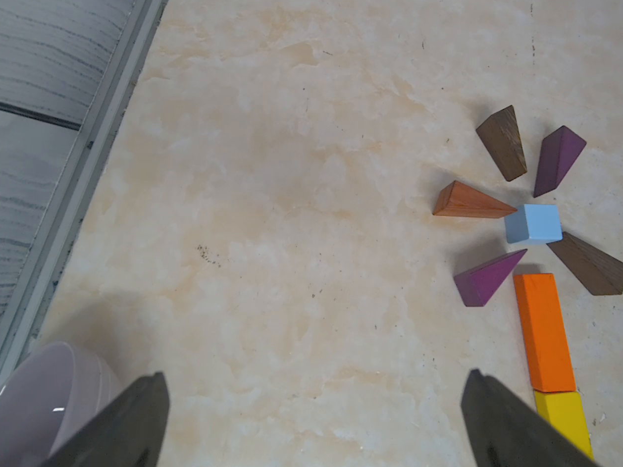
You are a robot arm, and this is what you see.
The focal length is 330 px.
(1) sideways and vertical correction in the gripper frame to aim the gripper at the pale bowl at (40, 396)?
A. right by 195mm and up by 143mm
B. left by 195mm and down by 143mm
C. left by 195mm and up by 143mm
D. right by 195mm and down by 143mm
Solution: B
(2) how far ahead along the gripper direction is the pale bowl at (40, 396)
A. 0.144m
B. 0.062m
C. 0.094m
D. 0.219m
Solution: C
